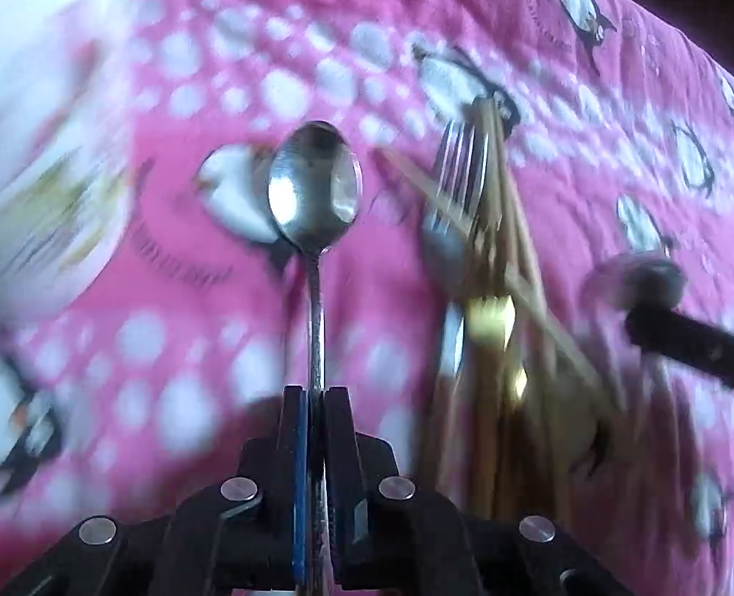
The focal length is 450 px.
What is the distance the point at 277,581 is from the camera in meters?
0.064

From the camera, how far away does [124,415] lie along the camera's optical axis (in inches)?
4.28

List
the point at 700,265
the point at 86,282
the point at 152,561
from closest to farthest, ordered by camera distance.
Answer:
the point at 152,561, the point at 86,282, the point at 700,265

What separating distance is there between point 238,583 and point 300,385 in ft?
0.201

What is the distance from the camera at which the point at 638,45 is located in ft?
0.678

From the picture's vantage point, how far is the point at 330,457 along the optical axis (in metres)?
0.091

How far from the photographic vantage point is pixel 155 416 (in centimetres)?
11.1

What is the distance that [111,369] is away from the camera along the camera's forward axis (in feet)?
0.368

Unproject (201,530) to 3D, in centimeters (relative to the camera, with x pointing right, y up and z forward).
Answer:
(-2.6, -3.9, 6.4)

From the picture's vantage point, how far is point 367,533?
0.235 ft

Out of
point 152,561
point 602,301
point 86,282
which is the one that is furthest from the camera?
point 602,301

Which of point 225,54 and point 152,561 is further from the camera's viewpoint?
point 225,54

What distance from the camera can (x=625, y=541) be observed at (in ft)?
0.457

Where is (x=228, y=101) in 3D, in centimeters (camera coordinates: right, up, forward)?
(-4.9, 7.3, 15.1)

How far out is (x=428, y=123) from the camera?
178 millimetres

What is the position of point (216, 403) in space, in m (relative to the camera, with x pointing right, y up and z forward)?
(-0.041, -0.029, 0.118)

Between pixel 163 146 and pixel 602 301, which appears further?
pixel 602 301

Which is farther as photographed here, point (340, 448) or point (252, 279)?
point (252, 279)

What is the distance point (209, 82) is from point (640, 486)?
23.1cm

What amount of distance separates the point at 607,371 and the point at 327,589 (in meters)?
0.133

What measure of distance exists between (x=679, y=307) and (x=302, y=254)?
0.195 meters

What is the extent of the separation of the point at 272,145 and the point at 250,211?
0.094ft
